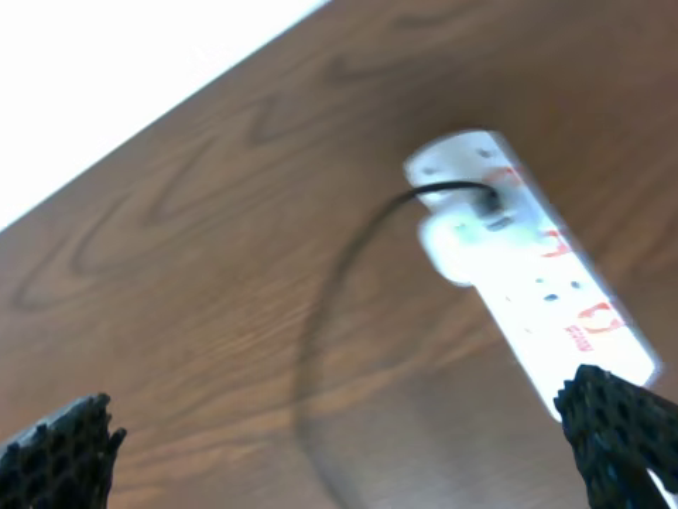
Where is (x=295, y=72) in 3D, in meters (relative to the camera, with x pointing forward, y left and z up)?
(0.436, 0.042, 0.174)

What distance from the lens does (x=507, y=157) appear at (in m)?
0.337

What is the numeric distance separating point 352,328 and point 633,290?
19.3 cm

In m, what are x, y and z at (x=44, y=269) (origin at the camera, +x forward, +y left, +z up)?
(0.488, 0.325, -0.016)

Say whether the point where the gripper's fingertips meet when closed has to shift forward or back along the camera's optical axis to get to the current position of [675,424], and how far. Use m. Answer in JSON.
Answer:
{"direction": "back", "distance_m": 0.027}

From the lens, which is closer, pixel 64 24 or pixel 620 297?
pixel 620 297

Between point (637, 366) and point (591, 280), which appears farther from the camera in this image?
point (591, 280)

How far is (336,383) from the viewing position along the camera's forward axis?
1.165ft

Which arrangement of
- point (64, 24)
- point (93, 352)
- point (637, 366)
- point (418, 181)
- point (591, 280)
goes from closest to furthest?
point (637, 366) < point (591, 280) < point (418, 181) < point (64, 24) < point (93, 352)

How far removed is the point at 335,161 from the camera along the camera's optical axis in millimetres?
400

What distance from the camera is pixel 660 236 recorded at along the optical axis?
12.14 inches

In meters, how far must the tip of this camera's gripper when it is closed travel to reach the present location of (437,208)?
0.260

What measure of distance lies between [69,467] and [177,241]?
0.374 m

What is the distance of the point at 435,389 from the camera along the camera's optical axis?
0.331 m

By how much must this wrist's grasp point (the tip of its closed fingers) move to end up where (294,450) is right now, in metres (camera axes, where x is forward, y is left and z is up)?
(0.259, 0.030, -0.117)

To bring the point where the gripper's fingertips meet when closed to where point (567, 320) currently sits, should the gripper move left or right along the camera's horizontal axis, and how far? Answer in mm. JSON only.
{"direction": "right", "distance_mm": 148}

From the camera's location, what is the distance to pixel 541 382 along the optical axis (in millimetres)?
293

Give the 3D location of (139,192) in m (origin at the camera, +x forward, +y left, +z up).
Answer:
(0.467, 0.208, 0.064)

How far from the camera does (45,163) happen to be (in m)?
0.486

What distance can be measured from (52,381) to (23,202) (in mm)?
219

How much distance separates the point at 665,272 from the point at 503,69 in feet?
0.620

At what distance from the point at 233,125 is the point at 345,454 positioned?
0.315 metres

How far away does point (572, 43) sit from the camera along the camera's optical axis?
35.5 centimetres

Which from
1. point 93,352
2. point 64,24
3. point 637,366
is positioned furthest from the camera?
point 93,352

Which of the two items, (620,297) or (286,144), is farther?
(286,144)

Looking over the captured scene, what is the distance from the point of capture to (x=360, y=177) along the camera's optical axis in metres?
0.388

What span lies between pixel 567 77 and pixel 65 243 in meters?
0.505
